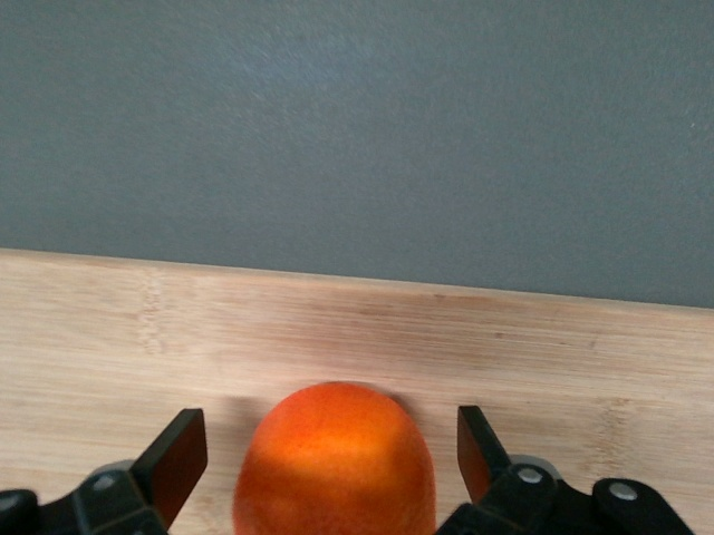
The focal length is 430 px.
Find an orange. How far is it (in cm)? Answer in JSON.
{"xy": [338, 459], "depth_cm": 12.7}
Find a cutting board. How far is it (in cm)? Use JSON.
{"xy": [591, 385], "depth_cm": 16.4}
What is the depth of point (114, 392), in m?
0.17
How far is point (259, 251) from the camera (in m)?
0.18
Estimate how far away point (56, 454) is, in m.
0.18
